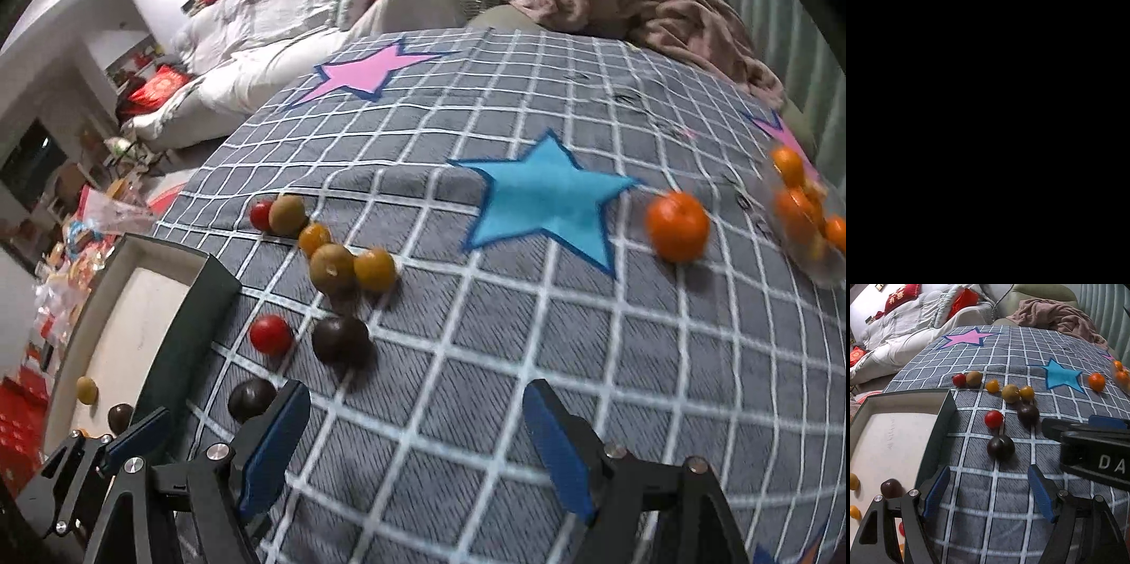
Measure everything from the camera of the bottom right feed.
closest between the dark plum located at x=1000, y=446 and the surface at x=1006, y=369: the dark plum located at x=1000, y=446
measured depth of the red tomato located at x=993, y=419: 6.1 inches
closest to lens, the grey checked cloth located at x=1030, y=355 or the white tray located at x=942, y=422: the white tray
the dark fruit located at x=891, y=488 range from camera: 3.9 inches
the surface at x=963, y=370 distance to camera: 9.4 inches
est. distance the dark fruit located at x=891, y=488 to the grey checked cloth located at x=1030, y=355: 14.0 inches
